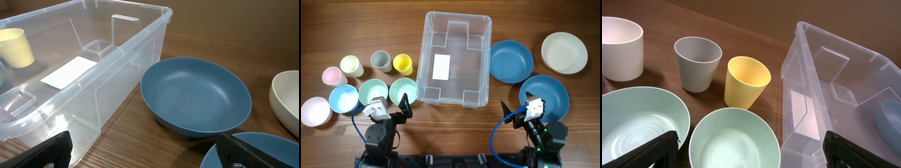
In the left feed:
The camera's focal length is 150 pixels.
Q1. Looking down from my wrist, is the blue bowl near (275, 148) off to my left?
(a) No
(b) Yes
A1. a

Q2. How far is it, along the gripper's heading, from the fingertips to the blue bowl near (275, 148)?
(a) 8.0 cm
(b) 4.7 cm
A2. a

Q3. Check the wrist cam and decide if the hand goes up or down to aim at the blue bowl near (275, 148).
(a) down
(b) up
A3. a

